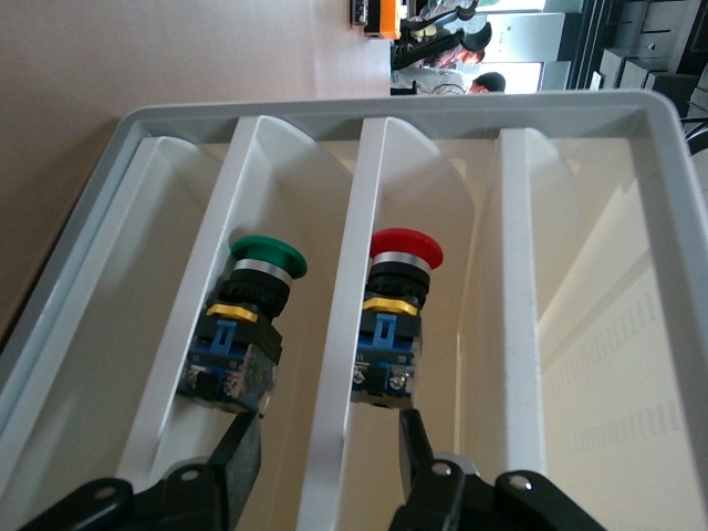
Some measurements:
Along the camera's viewing axis, the green-capped button seen at (x=258, y=315) is 181 millimetres out.
The direct distance between point (x=647, y=225) and the red-capped button seen at (x=395, y=304) works out to 116 millimetres.
Looking through the camera, the red-capped button seen at (x=395, y=304) is about 180 millimetres away.
The distance from the camera to point (x=660, y=393) is 170 millimetres.
